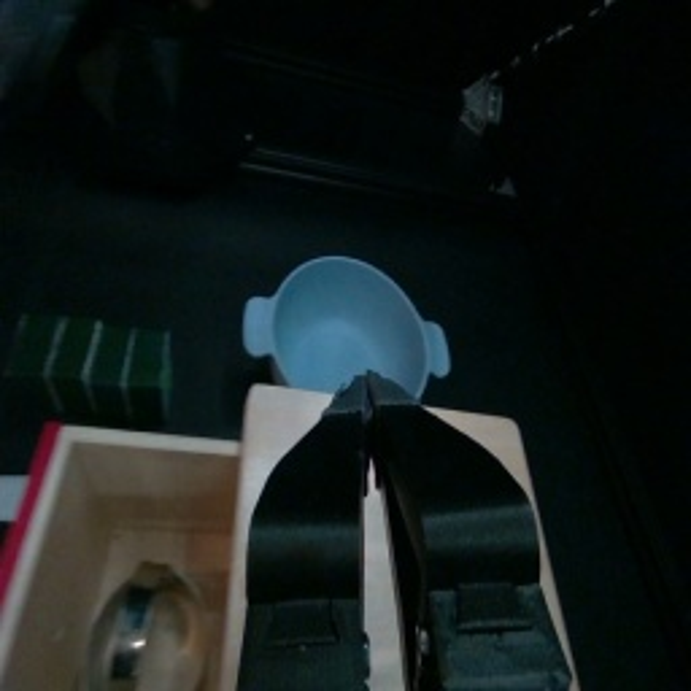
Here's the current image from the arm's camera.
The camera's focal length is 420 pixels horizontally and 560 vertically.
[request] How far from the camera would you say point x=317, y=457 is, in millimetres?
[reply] Looks like 91 mm.
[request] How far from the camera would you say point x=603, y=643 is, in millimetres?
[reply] Looks like 304 mm.
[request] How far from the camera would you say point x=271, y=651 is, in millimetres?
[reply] Looks like 66 mm.
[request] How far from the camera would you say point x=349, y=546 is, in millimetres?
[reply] Looks like 71 mm.
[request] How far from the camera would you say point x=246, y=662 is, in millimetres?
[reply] Looks like 65 mm.
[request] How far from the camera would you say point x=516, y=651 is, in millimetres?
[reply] Looks like 65 mm.
